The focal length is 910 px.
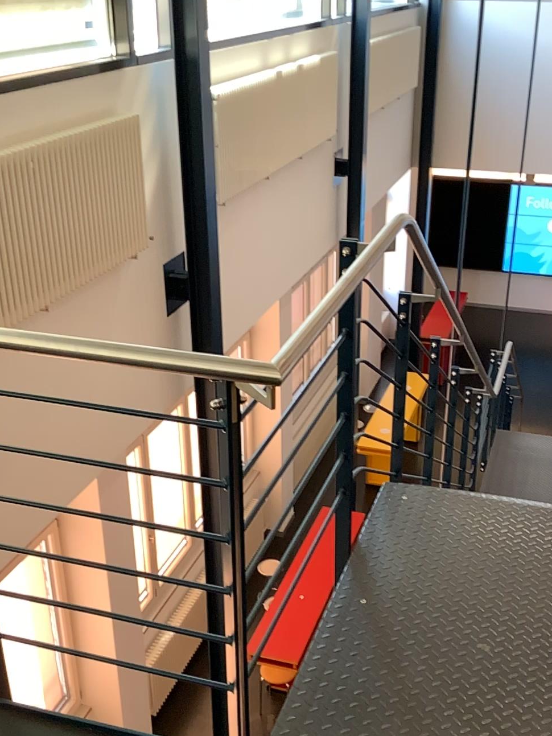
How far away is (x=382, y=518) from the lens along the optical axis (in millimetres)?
2910

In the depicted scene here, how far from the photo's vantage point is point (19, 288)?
13.5ft

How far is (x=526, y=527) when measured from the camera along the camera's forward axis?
2.88m

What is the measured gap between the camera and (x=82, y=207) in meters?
4.56

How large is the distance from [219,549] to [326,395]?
2.39 feet

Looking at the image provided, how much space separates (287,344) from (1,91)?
2808 millimetres

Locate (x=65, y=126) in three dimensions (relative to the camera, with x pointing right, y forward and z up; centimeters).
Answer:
(-101, 445, 116)

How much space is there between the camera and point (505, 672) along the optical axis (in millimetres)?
2250

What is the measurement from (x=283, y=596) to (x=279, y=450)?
426 millimetres

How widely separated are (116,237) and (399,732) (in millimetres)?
3387

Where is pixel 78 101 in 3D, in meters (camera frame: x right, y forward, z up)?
(-0.98, 4.61, 1.33)

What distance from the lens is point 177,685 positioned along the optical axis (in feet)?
6.89

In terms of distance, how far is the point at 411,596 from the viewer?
8.38 ft

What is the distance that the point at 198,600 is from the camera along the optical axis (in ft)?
6.94

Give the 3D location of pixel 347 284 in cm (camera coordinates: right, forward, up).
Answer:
(18, 223, 20)

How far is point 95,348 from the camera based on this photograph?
1.68m
